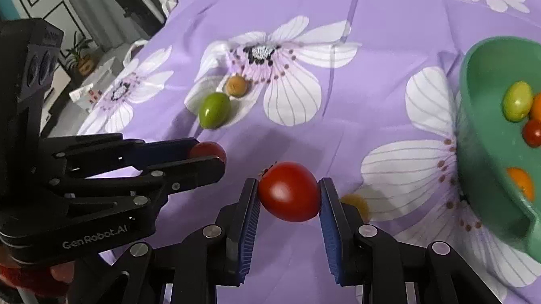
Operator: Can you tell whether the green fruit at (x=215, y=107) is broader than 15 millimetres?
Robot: Yes.
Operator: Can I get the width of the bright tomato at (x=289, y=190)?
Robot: 28 millimetres.
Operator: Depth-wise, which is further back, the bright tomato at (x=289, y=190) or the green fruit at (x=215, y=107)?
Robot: The green fruit.
